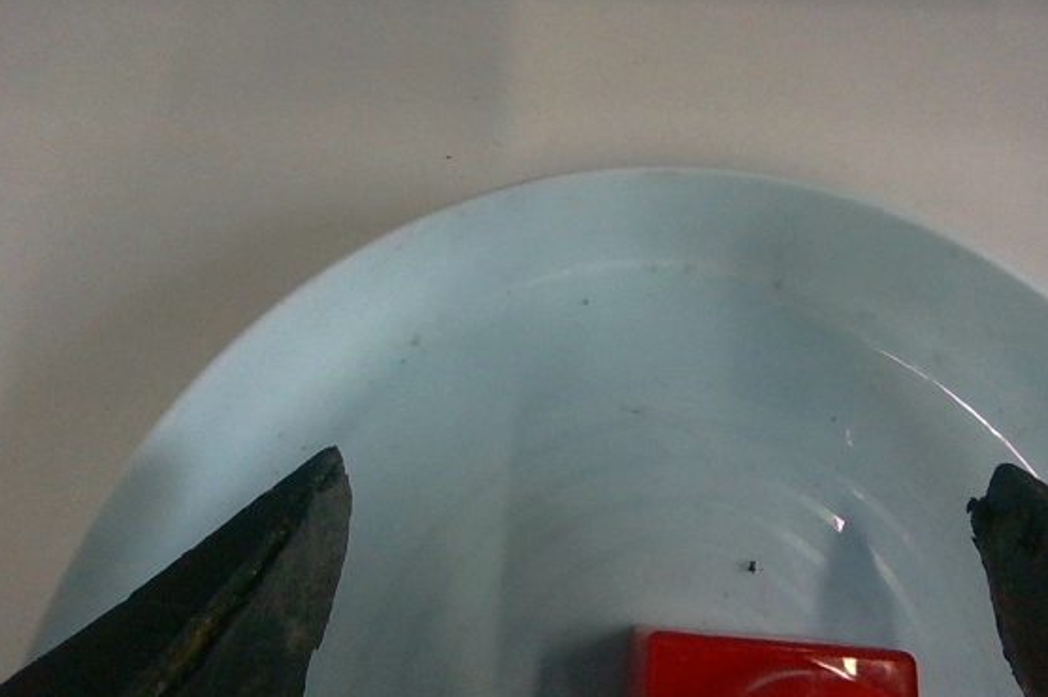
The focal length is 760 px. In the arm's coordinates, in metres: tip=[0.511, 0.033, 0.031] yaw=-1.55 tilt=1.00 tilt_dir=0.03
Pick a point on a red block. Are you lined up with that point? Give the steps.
Red block: at (781, 692)
Spot straight below the gripper: (648, 518)
Gap right in the picture ~ 0.014 m
Gap up in the picture ~ -0.025 m
Picture right, in the arm's axes = (cos(yaw), sin(yaw)) = (cos(-1.55), sin(-1.55)) = (0.021, -1.000)
Picture up, in the arm's axes = (-sin(yaw), cos(yaw)) = (1.000, 0.021)
Move = gap right * picture right + gap up * picture up = 0.014 * (0.021, -1.000) + (-0.025) * (1.000, 0.021) = (-0.025, -0.015) m
Goal = tip + move = (0.511, 0.033) + (-0.025, -0.015) = (0.486, 0.018) m
Length of the move = sqrt((-0.025)**2 + (-0.015)**2) = 0.029 m
Lined up (within 0.02 m)? 0.029 >= 0.02, so no
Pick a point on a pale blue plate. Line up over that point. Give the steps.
Pale blue plate: at (547, 385)
Spot straight below the gripper: (648, 518)
Gap right in the picture ~ -0.019 m
Gap up in the picture ~ 0.023 m
Picture right, in the arm's axes = (cos(yaw), sin(yaw)) = (cos(-1.55), sin(-1.55)) = (0.021, -1.000)
Picture up, in the arm's axes = (-sin(yaw), cos(yaw)) = (1.000, 0.021)
Move = gap right * picture right + gap up * picture up = -0.019 * (0.021, -1.000) + 0.023 * (1.000, 0.021) = (0.023, 0.019) m
Goal = tip + move = (0.511, 0.033) + (0.023, 0.019) = (0.534, 0.052) m
Length of the move = sqrt(0.023**2 + 0.019**2) = 0.030 m
Lined up to begin with (within 0.02 m)? 0.030 >= 0.02, so no
